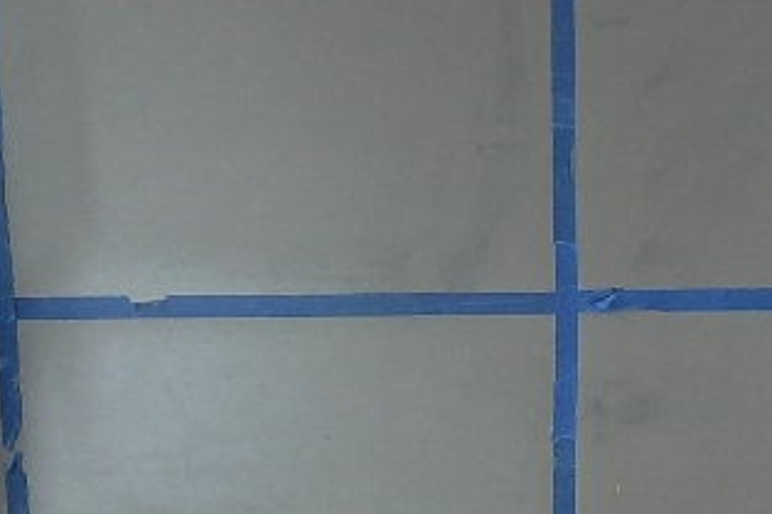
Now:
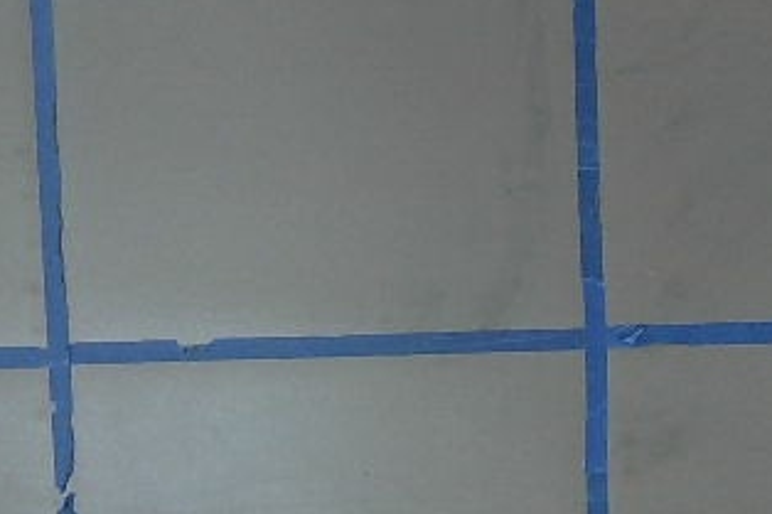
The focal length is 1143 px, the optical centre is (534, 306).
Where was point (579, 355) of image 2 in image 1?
[549, 319]
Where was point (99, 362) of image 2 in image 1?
[46, 318]
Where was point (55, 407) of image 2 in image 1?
[0, 363]
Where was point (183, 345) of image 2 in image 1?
[134, 302]
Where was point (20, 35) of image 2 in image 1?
out of view
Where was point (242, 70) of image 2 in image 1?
[196, 11]
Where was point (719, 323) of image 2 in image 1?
[694, 289]
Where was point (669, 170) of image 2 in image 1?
[648, 130]
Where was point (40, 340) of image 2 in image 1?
out of view
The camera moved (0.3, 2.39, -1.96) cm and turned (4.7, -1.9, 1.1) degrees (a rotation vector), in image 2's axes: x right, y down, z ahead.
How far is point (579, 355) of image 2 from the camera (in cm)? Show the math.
In image 1: (549, 319)
Lens distortion: small
With the camera's turn undone = (549, 319) rotated by (-4.7, 1.9, -1.1) degrees = (588, 412)
Disparity in y = 412 − 355 = 57 px
Pixels from centre = 412 − 306 = 106 px
Depth = (focal length × move down − pixels from centre × move ahead) / disparity = (1143 × 2.39 − 106 × (-1.96)) / 57 = (2731.77 − (-207.76)) / 57 = 2939.53 / 57 = 51.6 cm
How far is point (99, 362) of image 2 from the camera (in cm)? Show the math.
In image 1: (46, 318)
Lens distortion: small
With the camera's turn undone = (46, 318) rotated by (-4.7, 1.9, -1.1) degrees = (89, 420)
Disparity in y = 420 − 362 = 58 px
Pixels from centre = 420 − 306 = 114 px
Depth = (focal length × move down − pixels from centre × move ahead) / disparity = (1143 × 2.39 − 114 × (-1.96)) / 58 = (2731.77 − (-223.44)) / 58 = 2955.21 / 58 = 51.0 cm
